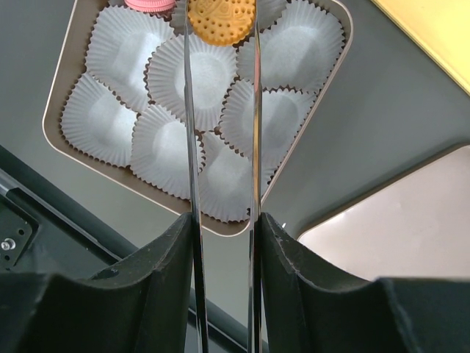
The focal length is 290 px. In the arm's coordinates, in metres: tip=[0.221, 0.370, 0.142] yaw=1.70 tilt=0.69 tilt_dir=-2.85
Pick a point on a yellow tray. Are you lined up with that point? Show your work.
Yellow tray: at (436, 23)
Going straight down, the gripper lands at: (245, 178)
Error right in the image ≈ 0.145 m
Error up in the image ≈ 0.125 m
Image right, in the arm's axes = (cos(yaw), sin(yaw)) = (cos(1.70), sin(1.70)) = (-0.129, 0.992)
Image up, in the arm's axes = (-sin(yaw), cos(yaw)) = (-0.992, -0.129)
Move = error right × image right + error up × image up = 0.145 × (-0.129, 0.992) + 0.125 × (-0.992, -0.129) = (-0.143, 0.128) m
Goal = tip + move = (0.221, 0.370) + (-0.143, 0.128) = (0.078, 0.498) m
Length of the move = √((-0.143)² + 0.128²) = 0.192 m
Lined up (within 0.02 m)? 0.192 ≥ 0.02, so no
